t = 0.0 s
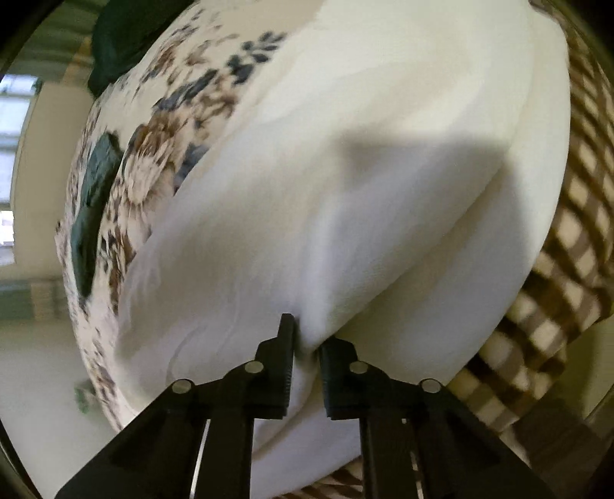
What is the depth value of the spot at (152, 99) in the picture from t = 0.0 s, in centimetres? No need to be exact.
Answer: 16 cm
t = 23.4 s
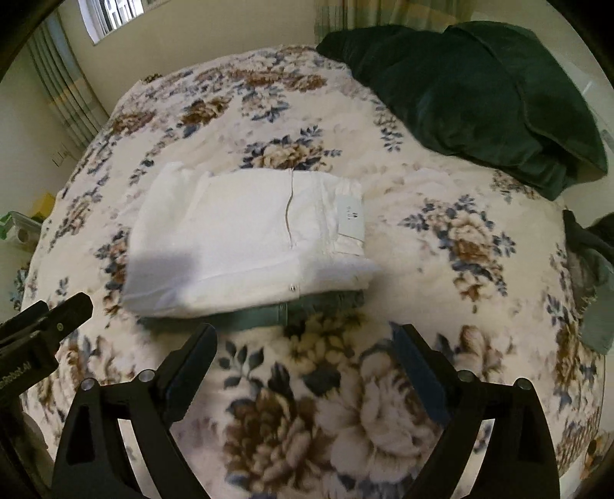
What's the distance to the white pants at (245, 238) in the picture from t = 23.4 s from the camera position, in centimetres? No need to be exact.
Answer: 27 cm
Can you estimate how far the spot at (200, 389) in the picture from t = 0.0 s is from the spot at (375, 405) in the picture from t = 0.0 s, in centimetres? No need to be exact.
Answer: 6 cm
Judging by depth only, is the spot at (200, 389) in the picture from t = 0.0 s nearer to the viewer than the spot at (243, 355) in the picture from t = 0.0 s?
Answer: yes
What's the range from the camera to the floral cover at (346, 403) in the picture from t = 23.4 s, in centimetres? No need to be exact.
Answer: 22 cm
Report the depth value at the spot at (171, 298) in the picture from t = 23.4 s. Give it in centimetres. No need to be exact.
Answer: 23 cm
